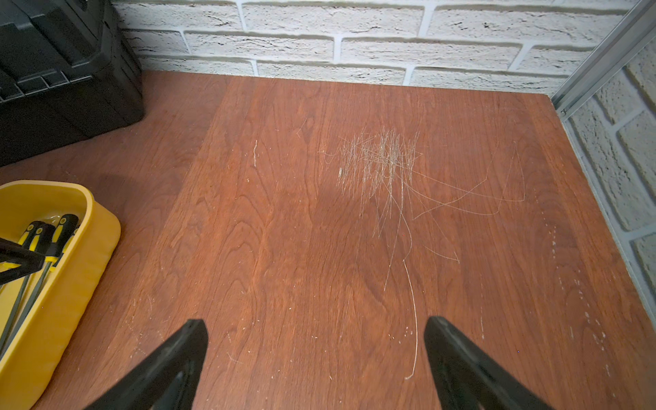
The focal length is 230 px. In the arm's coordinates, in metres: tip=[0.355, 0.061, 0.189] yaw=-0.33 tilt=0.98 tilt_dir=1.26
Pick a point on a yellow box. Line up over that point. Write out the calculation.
Yellow box: at (55, 315)
Where the gripper would land: (324, 339)
Gap right in the image: about -0.265 m
Gap up in the image: about 0.016 m
Image right, in the arm's axes = (cos(yaw), sin(yaw)) = (cos(-0.33), sin(-0.33)) = (0.946, -0.324)
Image up, in the arm's axes = (-sin(yaw), cos(yaw)) = (0.324, 0.946)
Move = gap right * image right + gap up * image up = -0.265 * (0.946, -0.324) + 0.016 * (0.324, 0.946) = (-0.246, 0.101) m
Goal = tip + move = (0.355, 0.061) + (-0.246, 0.101) = (0.109, 0.162) m
Length of the move = sqrt((-0.246)^2 + 0.101^2) = 0.266 m
Lined up before moving (within 0.02 m)? 0.266 >= 0.02, so no
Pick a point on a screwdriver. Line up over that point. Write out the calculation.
Screwdriver: at (65, 231)
Where the gripper would land: (324, 339)
Gap right in the image: about -0.317 m
Gap up in the image: about 0.105 m
Image right, in the arm's axes = (cos(yaw), sin(yaw)) = (cos(-0.33), sin(-0.33)) = (0.946, -0.324)
Image up, in the arm's axes = (-sin(yaw), cos(yaw)) = (0.324, 0.946)
Move = gap right * image right + gap up * image up = -0.317 * (0.946, -0.324) + 0.105 * (0.324, 0.946) = (-0.266, 0.202) m
Goal = tip + move = (0.355, 0.061) + (-0.266, 0.202) = (0.089, 0.263) m
Length of the move = sqrt((-0.266)^2 + 0.202^2) = 0.334 m
Lined up before moving (within 0.02 m)? 0.334 >= 0.02, so no
